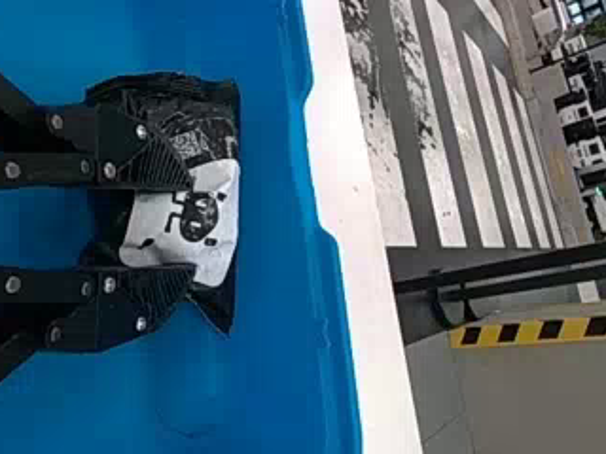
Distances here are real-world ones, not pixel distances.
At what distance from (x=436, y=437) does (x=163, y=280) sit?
1.962 metres

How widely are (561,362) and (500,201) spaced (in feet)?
6.340

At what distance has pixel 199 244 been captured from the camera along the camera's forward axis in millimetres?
177

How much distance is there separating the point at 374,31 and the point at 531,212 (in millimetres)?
2838

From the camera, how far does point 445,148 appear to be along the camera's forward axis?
275.8cm

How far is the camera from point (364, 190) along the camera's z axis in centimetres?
38.6

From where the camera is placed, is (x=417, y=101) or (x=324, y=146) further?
(x=417, y=101)

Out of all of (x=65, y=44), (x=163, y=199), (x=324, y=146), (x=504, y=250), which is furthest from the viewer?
(x=504, y=250)

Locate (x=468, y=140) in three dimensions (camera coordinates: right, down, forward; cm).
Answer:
(131.2, -68.2, 319.4)

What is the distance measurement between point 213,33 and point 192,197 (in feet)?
0.430

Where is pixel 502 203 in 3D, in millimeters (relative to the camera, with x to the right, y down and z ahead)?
(1720, -203, 3459)

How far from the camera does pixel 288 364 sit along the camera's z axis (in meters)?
0.199

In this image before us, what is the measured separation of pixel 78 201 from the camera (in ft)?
0.624

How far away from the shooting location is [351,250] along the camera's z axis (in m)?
0.345

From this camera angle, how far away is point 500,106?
170.13 inches

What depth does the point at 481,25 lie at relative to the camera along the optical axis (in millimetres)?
4599

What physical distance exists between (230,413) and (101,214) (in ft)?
0.378

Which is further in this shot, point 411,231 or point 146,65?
point 411,231

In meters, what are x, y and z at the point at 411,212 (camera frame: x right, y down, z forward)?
(0.570, -0.074, 2.128)

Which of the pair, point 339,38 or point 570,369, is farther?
point 570,369

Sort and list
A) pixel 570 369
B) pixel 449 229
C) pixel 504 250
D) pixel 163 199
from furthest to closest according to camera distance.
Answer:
pixel 504 250
pixel 449 229
pixel 570 369
pixel 163 199

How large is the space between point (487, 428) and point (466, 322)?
543mm

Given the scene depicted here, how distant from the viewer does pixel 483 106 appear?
377.8 cm
